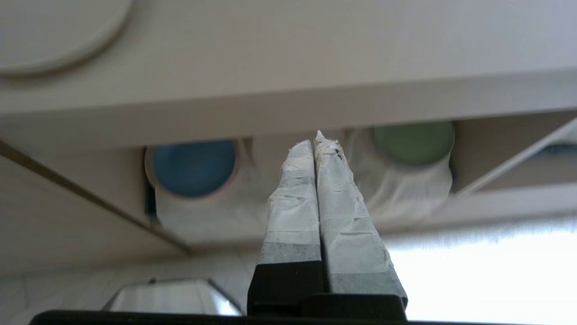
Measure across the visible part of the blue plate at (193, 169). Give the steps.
Physical size ≈ 18.1 cm
Edges: (155, 173), (234, 166)
Size in pixels = √((234 - 155)² + (173 - 166)²) = 79 px
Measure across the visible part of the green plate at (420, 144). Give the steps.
Physical size ≈ 17.5 cm
Edges: (377, 148), (454, 142)
Size in pixels = √((454 - 377)² + (148 - 142)²) = 77 px
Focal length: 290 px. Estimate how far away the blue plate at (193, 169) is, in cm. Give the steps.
Distance from the camera = focal length × physical size / size in pixels = 290 × 18.1 / 79 = 66.4 cm
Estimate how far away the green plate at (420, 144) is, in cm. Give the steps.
Distance from the camera = focal length × physical size / size in pixels = 290 × 17.5 / 77 = 65.9 cm
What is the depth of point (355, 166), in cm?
69.4
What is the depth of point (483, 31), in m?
0.32
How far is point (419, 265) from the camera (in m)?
1.06
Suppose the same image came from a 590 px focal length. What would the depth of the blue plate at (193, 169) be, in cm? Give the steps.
Distance from the camera = focal length × physical size / size in pixels = 590 × 18.1 / 79 = 135.2 cm
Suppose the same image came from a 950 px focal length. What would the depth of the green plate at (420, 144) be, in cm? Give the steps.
Distance from the camera = focal length × physical size / size in pixels = 950 × 17.5 / 77 = 215.9 cm
